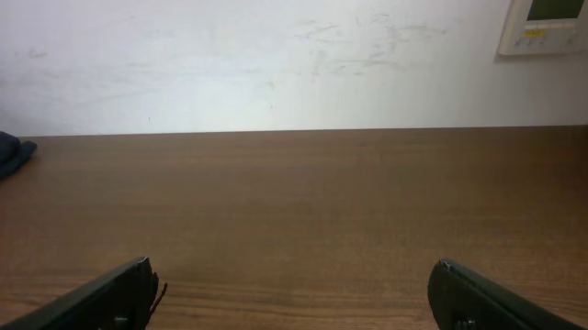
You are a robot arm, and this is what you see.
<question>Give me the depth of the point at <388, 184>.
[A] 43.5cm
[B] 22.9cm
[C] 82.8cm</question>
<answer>[A] 43.5cm</answer>
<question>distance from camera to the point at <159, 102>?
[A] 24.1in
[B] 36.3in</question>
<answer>[A] 24.1in</answer>
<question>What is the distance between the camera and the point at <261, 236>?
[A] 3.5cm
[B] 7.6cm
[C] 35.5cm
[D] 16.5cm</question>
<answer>[C] 35.5cm</answer>
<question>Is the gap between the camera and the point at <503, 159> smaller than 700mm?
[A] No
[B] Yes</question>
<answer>[B] Yes</answer>
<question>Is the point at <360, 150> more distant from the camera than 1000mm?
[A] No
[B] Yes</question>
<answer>[A] No</answer>
